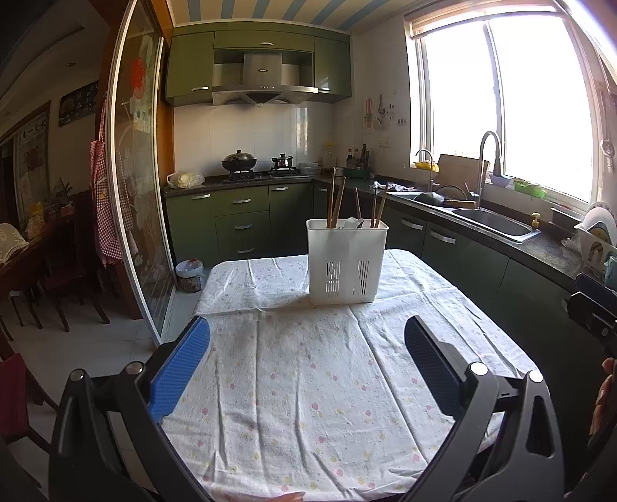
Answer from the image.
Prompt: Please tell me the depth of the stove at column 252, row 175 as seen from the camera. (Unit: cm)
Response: Roughly 203.7 cm.

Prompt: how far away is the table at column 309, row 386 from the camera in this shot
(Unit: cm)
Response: Roughly 28.6 cm.

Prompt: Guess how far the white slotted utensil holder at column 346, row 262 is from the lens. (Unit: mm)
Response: Roughly 422 mm.

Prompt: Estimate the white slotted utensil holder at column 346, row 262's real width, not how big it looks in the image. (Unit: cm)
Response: Roughly 13.6 cm.

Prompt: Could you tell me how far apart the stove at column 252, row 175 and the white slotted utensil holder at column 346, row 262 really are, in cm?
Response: Roughly 185.4 cm.

